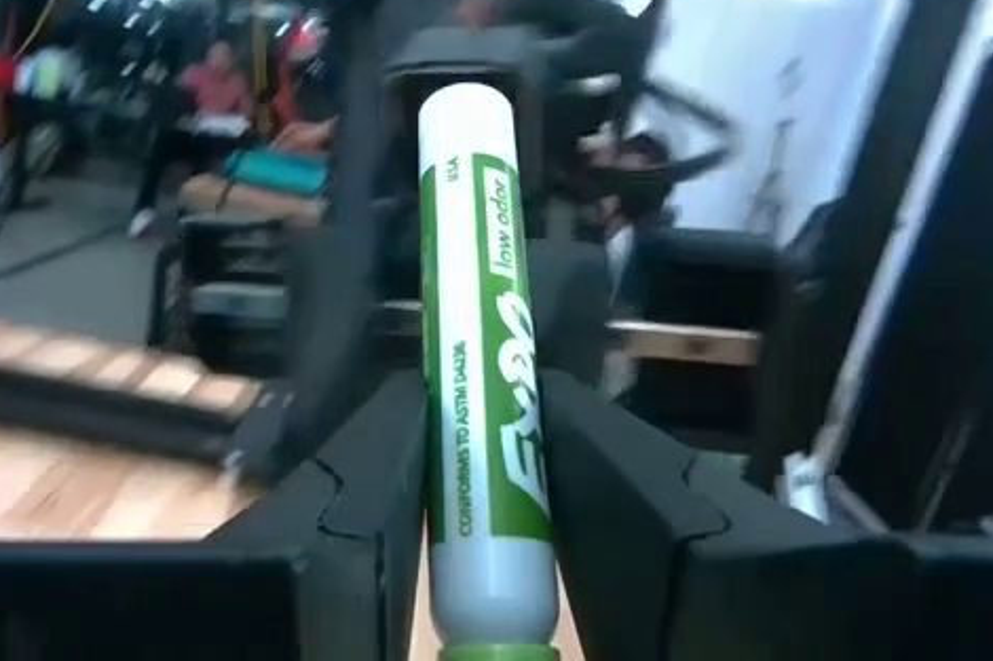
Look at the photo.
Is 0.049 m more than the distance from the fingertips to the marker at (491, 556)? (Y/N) Y
